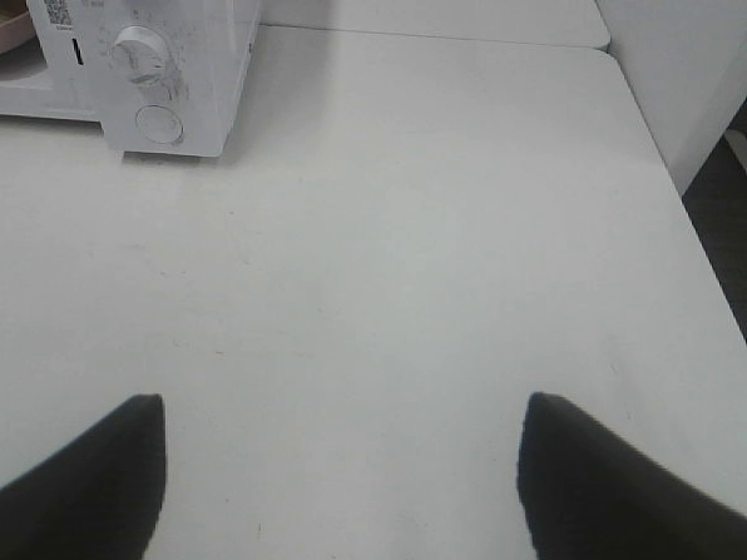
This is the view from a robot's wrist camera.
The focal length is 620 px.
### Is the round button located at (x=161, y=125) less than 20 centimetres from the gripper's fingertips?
no

